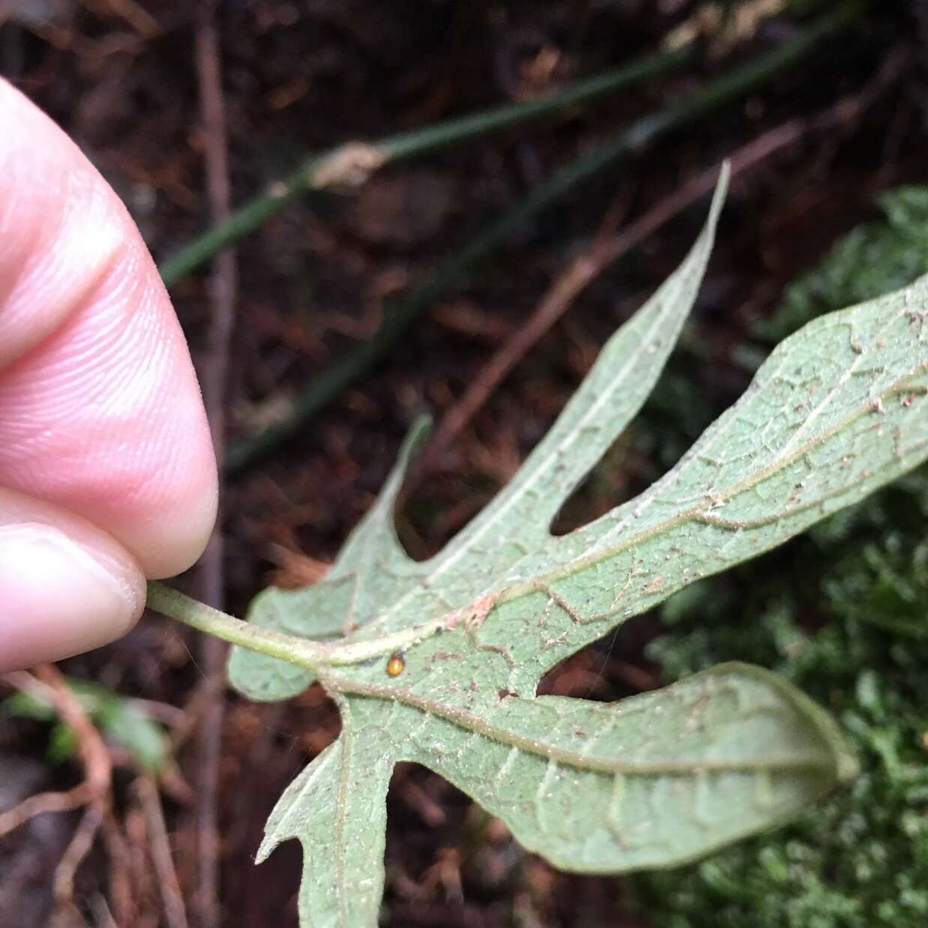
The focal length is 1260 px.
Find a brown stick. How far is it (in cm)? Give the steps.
Pixel: (622, 245)
Edges: (420, 462), (889, 61)
Apparent size = √((889 − 420)² + (462 − 61)²) = 617 px
Physical size ≈ 7.5 cm
Depth = focal length × physical size ÷ apparent size = 1260 × 7.5 ÷ 617 = 15.3 cm
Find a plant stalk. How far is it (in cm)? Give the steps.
Pixel: (519, 217)
Edges: (225, 456), (855, 1)
Apparent size = √((855 − 225)² + (456 − 1)²) = 777 px
Physical size ≈ 9.2 cm
Depth = focal length × physical size ÷ apparent size = 1260 × 9.2 ÷ 777 = 14.9 cm
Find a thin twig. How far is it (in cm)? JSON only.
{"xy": [217, 423], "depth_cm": 16.1}
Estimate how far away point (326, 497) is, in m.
0.162
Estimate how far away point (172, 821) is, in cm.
15.7
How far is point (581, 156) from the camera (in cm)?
14.9
